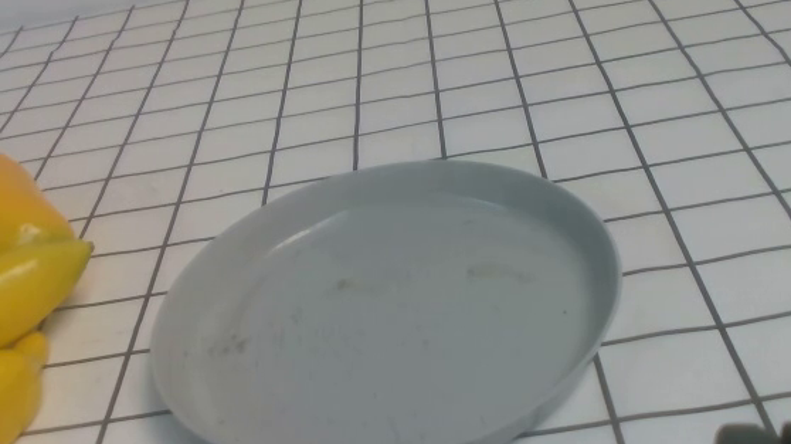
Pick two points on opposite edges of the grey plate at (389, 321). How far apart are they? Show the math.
Physical size ~ 18.6 cm
Opposite edges: (153, 372), (618, 275)
Size in the image = sqrt((618 - 153)**2 + (372 - 275)**2) = 475 px
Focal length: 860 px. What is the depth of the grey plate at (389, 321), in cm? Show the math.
Distance = focal length * physical size / size in the image = 860 * 18.6 / 475 = 33.7 cm
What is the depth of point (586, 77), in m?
0.503
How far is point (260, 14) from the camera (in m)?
0.662
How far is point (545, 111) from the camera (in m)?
0.480
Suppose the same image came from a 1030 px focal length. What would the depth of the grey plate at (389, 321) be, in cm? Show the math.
Distance = focal length * physical size / size in the image = 1030 * 18.6 / 475 = 40.3 cm
